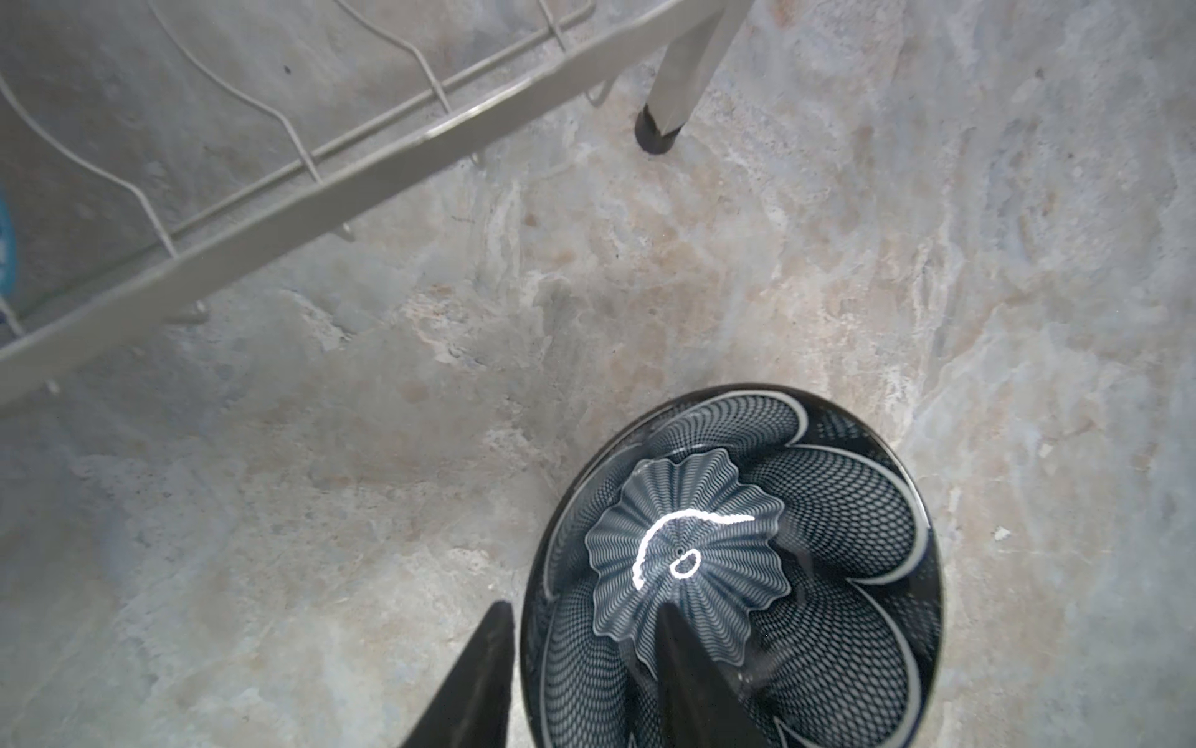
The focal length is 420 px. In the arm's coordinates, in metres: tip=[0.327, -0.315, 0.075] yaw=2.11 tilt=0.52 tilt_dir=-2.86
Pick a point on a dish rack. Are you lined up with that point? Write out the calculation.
Dish rack: at (371, 172)
Where the gripper would land: (572, 580)
Error right in the picture ≈ -0.038 m
Error up in the picture ≈ 0.082 m
Picture right, in the arm's axes = (cos(yaw), sin(yaw)) = (cos(2.11), sin(2.11)) = (-0.513, 0.858)
Picture up, in the arm's axes = (-sin(yaw), cos(yaw)) = (-0.858, -0.513)
Move = error right × picture right + error up × picture up = -0.038 × (-0.513, 0.858) + 0.082 × (-0.858, -0.513) = (-0.051, -0.075) m
New position = tip + move = (0.327, -0.315) + (-0.051, -0.075) = (0.276, -0.390) m
Distance to move = √((-0.051)² + (-0.075)²) = 0.091 m
Lined up (within 0.02 m)? 0.091 ≥ 0.02, so no
